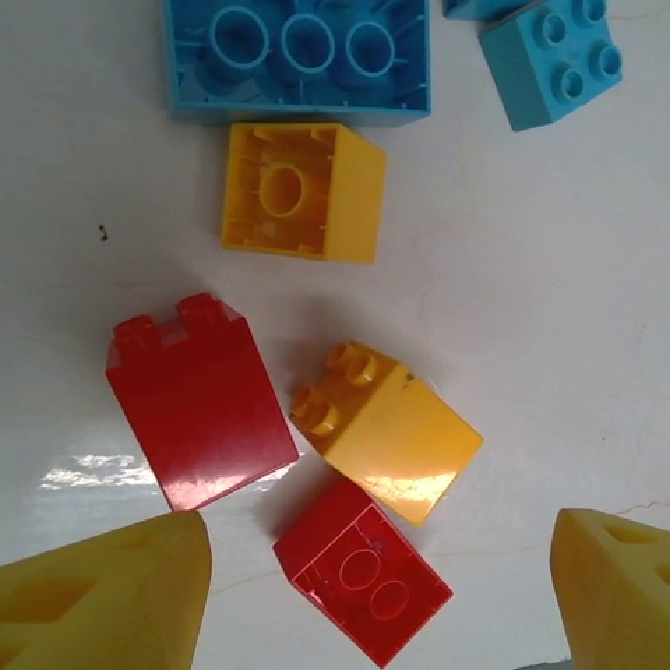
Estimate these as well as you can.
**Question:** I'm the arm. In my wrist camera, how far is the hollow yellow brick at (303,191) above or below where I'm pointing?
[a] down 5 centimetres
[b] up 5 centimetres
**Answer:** b

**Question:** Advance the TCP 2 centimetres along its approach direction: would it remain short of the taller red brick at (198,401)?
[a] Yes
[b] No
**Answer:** a

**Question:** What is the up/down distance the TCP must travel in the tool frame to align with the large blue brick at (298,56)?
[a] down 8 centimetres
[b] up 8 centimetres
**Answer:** b

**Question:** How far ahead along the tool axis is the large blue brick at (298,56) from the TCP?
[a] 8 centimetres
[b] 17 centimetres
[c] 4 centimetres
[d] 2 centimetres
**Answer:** a

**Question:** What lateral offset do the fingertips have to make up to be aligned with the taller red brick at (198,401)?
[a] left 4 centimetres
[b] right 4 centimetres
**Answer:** a

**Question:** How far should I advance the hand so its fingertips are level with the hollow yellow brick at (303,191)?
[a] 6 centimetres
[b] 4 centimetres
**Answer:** a

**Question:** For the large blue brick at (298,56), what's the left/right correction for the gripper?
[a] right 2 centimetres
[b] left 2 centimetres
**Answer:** b

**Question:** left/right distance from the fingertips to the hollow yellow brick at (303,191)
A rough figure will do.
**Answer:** Left 2 centimetres

